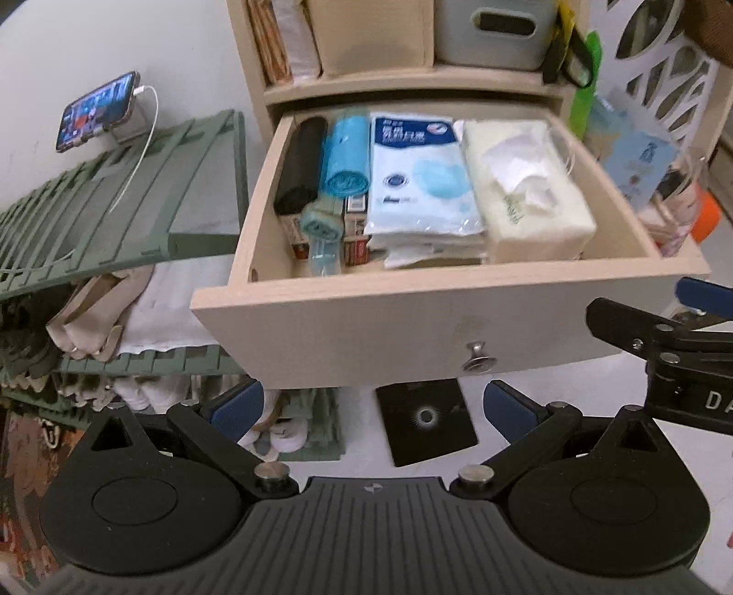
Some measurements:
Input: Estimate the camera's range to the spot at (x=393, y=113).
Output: approx. 352mm
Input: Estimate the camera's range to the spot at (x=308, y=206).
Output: approx. 288mm
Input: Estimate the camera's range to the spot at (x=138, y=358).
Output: approx. 410mm
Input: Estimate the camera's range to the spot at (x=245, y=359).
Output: approx. 253mm
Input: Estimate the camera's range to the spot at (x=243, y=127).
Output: approx. 339mm
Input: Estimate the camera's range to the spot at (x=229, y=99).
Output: approx. 326mm
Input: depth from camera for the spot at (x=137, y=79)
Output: approx. 248mm
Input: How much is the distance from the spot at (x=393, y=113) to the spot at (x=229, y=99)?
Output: approx. 195mm
